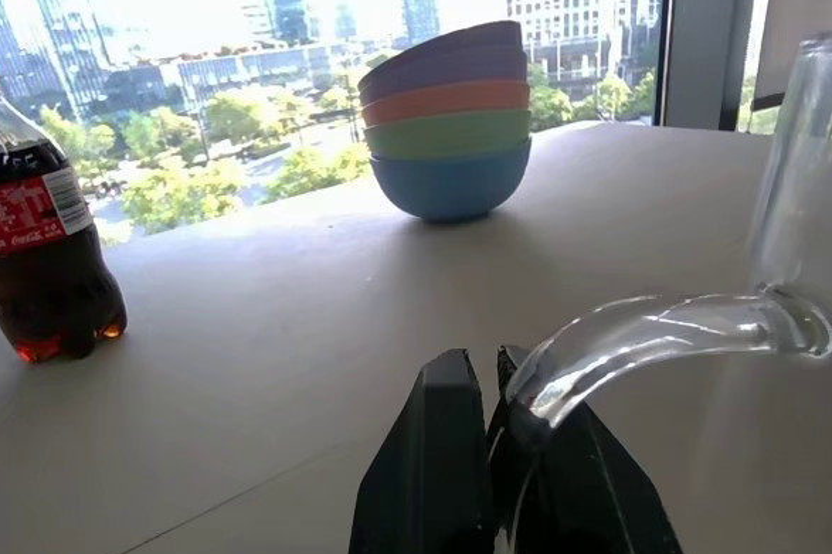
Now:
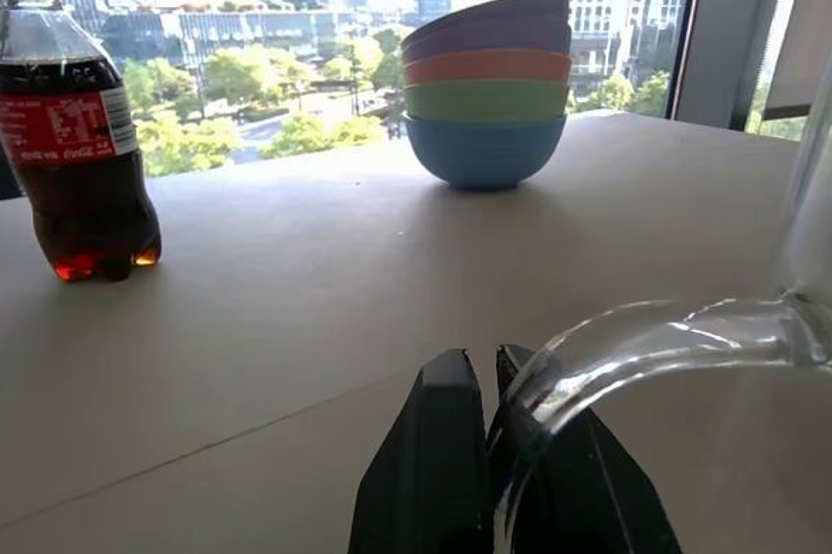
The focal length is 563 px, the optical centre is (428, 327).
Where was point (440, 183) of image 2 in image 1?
[411, 219]
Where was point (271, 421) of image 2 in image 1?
[199, 512]
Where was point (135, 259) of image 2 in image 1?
[99, 334]
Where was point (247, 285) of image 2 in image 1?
[205, 352]
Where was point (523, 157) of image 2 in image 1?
[492, 185]
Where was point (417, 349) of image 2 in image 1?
[360, 416]
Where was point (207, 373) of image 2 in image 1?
[146, 459]
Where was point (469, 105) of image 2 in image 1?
[430, 141]
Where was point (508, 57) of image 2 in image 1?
[463, 90]
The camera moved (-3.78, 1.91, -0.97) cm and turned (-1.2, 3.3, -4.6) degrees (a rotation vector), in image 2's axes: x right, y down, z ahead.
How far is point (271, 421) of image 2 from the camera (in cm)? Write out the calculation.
Match in image 1: (199, 512)
Lens distortion: small
Corrected for the turn = (199, 512) rotated by (1.2, -3.3, 4.6) degrees = (148, 483)
Shift in x = 148 - 271 = -123 px
Pixels from centre = 148 - 428 = -280 px
Depth = (focal length * move right - pixels from centre * move ahead) / shift = (563 * (-3.78) - (-280) * (-0.97)) / (-123) = (-2128.14 - 271.6) / (-123) = -2399.74 / (-123) = 19.5 cm
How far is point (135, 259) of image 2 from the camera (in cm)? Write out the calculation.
Match in image 1: (99, 334)
Lens distortion: small
Corrected for the turn = (99, 334) rotated by (1.2, -3.3, 4.6) degrees = (55, 294)
Shift in x = 55 - 135 = -80 px
Pixels from centre = 55 - 428 = -373 px
Depth = (focal length * move right - pixels from centre * move ahead) / shift = (563 * (-3.78) - (-373) * (-0.97)) / (-80) = (-2128.14 - 361.81) / (-80) = -2489.95 / (-80) = 31.1 cm
